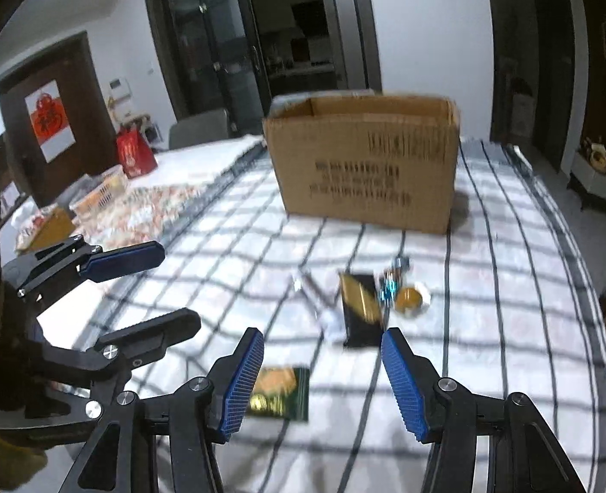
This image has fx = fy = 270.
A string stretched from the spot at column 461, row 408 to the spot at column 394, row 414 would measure 5.7 inches.
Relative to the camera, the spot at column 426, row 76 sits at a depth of 40.6 inches.
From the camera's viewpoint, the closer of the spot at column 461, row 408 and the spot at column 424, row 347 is the spot at column 461, row 408.
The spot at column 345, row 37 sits 46.6 inches from the camera.
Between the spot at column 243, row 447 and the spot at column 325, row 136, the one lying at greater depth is the spot at column 325, row 136.
